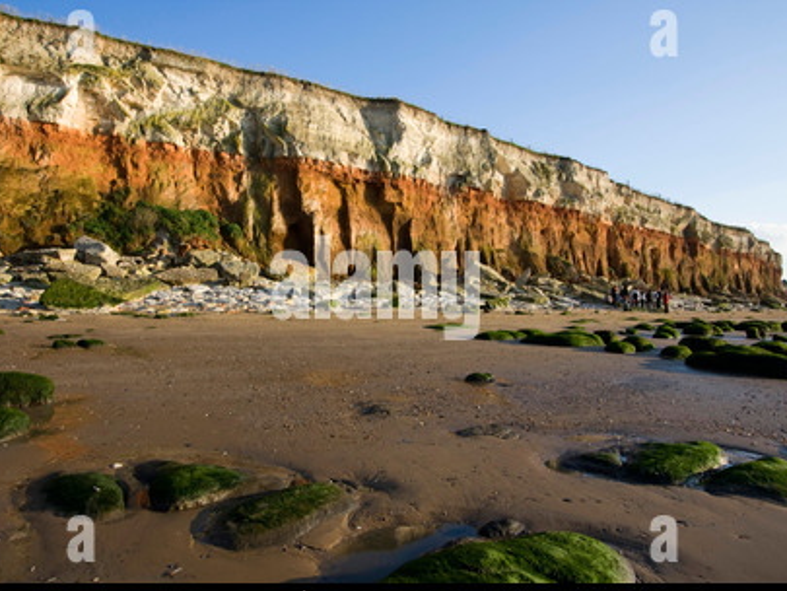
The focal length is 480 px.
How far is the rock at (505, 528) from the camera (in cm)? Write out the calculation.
Edges: (477, 532), (526, 526)
Physical size: about 34.6 cm
Size in pixels = sqrt((526 - 477)^2 + (532 - 526)^2) = 49 px
Distance from the camera = focal length * physical size / size in pixels = 480 * 34.6 / 49 = 338.9 cm
